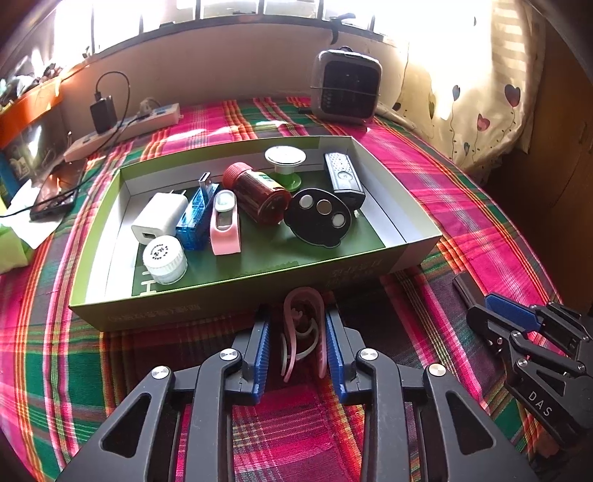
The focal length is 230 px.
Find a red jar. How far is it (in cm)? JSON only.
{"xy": [262, 198], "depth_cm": 14.7}
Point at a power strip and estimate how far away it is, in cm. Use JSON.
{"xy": [165, 116], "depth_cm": 29.6}
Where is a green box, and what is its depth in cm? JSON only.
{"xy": [392, 233], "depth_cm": 17.9}
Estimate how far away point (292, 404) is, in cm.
9.8
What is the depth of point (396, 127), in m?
0.394
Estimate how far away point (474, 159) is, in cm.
42.2
